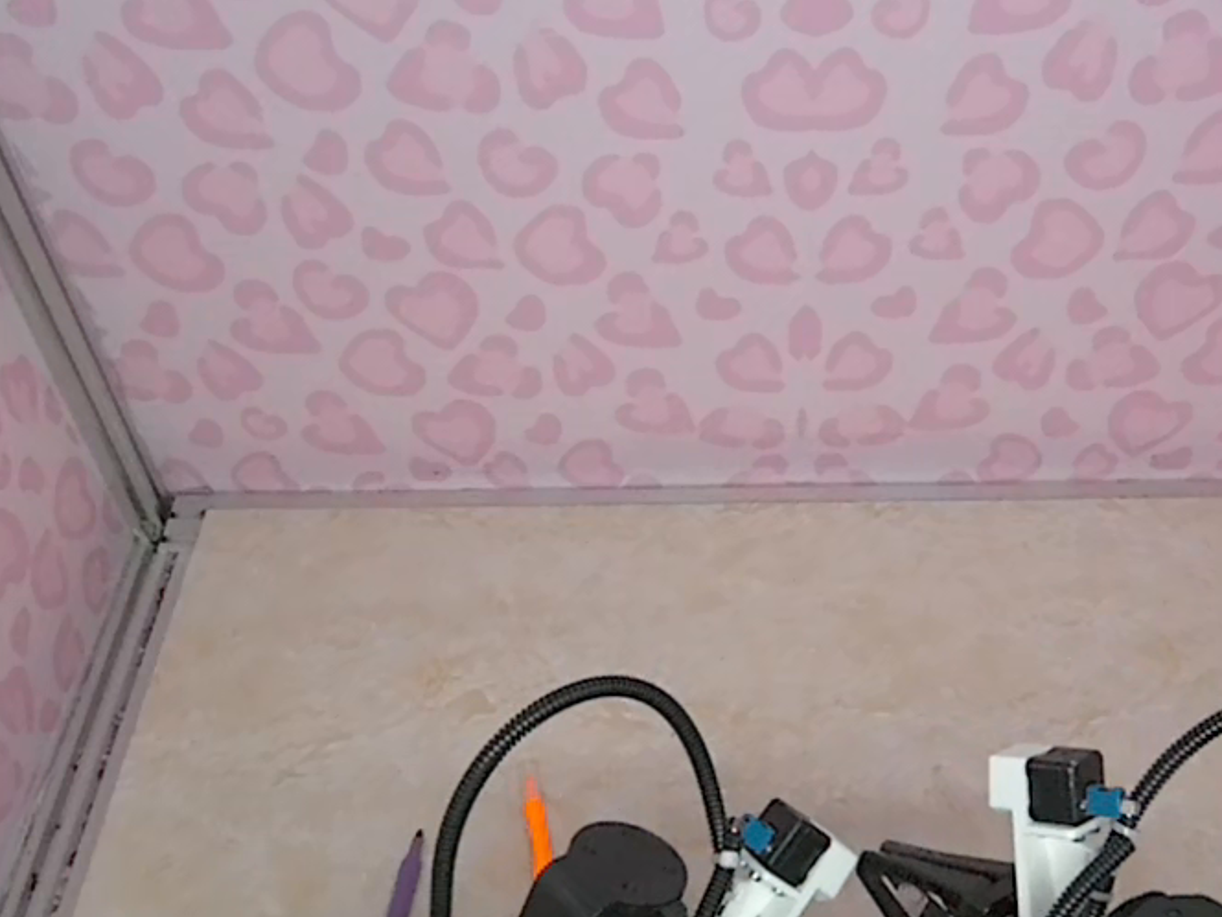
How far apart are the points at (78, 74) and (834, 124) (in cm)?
53.2
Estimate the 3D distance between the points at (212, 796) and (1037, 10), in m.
0.822
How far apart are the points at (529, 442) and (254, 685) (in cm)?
31.4
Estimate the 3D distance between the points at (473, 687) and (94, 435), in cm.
40.9
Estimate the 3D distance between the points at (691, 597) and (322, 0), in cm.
52.2
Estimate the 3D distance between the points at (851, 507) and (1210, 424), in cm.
32.5
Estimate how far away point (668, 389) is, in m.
1.184
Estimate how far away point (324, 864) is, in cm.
100.5
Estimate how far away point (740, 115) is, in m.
0.998
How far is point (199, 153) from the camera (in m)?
1.009
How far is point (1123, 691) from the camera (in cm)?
109.9
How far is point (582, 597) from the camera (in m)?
1.175
